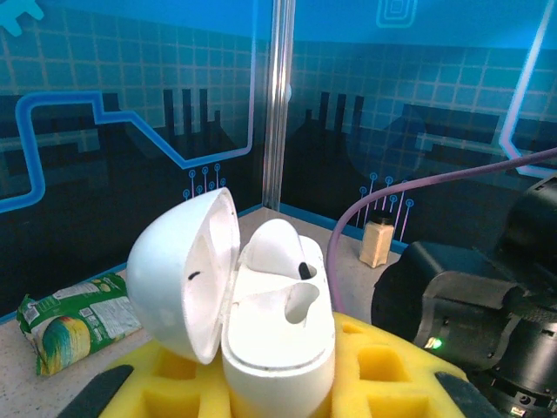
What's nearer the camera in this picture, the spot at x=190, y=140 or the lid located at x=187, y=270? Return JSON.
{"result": "lid located at x=187, y=270"}
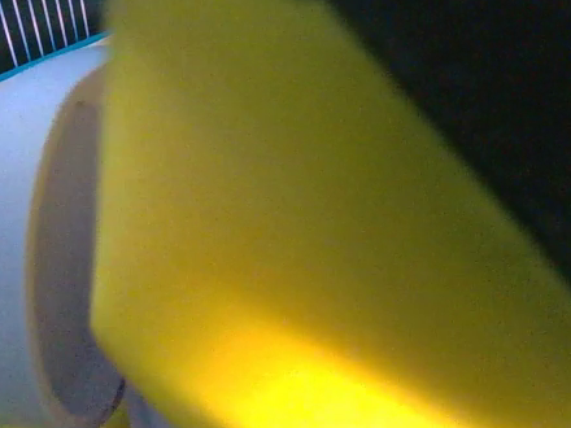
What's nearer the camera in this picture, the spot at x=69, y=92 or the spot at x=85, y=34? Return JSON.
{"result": "spot at x=69, y=92"}
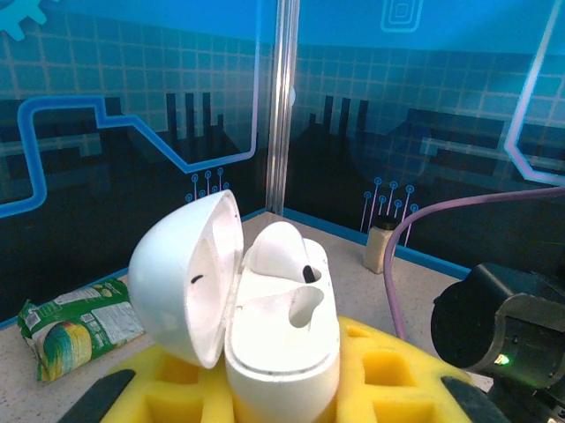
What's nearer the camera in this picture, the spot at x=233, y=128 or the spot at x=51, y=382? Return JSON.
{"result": "spot at x=51, y=382"}
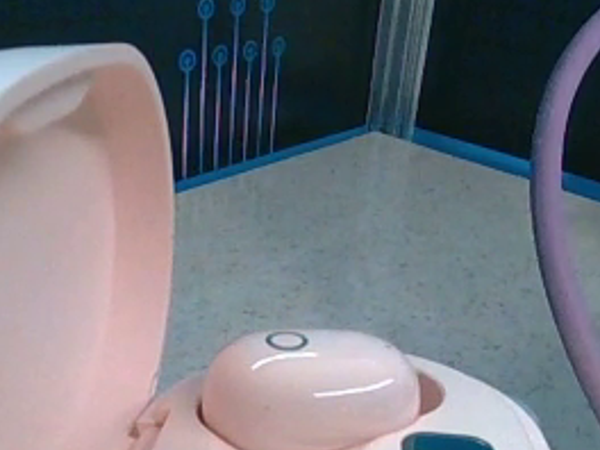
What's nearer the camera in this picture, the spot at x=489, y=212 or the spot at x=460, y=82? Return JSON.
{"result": "spot at x=489, y=212"}
